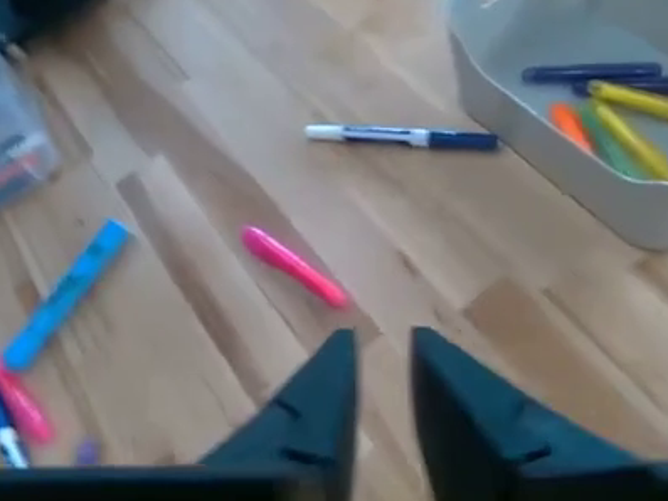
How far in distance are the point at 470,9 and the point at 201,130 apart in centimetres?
21.8

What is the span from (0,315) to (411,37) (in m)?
0.373

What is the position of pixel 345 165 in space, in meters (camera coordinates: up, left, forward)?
(0.060, -0.008, 0.388)

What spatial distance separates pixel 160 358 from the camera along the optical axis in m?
0.354

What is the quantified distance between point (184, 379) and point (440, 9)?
338mm

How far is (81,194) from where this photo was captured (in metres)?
0.430

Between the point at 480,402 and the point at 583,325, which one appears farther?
the point at 583,325

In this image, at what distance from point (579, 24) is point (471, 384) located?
0.393 meters

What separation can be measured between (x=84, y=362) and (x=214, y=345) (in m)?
0.093

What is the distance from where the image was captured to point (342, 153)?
0.393 metres

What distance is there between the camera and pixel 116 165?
43.4 centimetres

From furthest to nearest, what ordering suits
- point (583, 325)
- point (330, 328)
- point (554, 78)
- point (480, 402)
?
point (554, 78)
point (330, 328)
point (583, 325)
point (480, 402)

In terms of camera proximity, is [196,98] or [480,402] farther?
[196,98]

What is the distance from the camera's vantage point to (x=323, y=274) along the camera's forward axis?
14.01 inches

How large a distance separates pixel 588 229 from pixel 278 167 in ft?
0.698

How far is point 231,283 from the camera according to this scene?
1.206ft

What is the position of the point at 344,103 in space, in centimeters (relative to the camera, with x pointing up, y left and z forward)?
(11.1, -0.8, 41.2)

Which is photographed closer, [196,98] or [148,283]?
[148,283]

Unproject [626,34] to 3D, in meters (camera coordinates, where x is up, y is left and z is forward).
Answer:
(0.151, -0.204, 0.378)

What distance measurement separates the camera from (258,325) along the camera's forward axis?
13.79 inches

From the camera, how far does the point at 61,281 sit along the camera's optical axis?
380mm

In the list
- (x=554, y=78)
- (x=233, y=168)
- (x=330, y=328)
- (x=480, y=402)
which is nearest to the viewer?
(x=480, y=402)

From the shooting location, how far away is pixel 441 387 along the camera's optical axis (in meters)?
0.079
